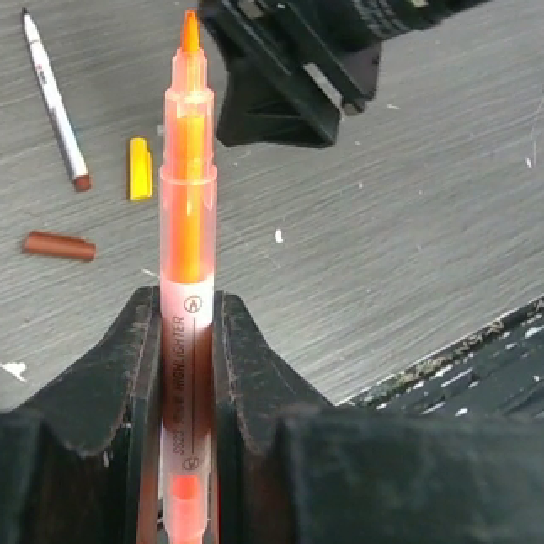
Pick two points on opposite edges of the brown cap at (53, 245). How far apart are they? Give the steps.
Actual size ≈ 4.2 cm
Opposite edges: (25, 241), (95, 251)
Size in the image = sqrt((95 - 25)^2 + (251 - 241)^2) = 71 px
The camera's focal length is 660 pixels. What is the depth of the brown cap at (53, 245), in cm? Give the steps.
Depth = focal length * actual size / size in the image = 660 * 4.2 / 71 = 39.0 cm
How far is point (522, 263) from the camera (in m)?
0.496
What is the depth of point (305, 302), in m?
0.437
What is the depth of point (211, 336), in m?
0.123
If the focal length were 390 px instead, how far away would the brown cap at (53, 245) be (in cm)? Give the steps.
Depth = focal length * actual size / size in the image = 390 * 4.2 / 71 = 23.1 cm
